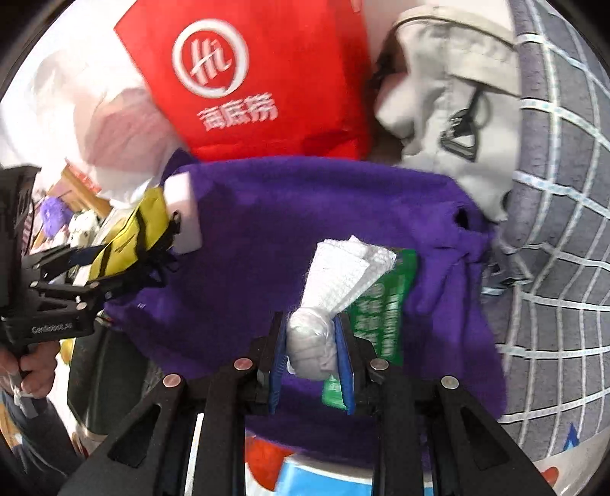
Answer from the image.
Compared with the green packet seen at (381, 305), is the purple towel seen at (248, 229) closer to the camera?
nope
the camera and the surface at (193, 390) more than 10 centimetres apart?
nope
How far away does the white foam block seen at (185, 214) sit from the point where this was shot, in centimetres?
Roughly 19.8 centimetres.
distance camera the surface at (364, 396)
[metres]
It's about 0.062 metres away.
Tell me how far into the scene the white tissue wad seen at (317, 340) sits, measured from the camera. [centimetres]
Around 10.5 centimetres.
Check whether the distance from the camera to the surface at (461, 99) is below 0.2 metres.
yep
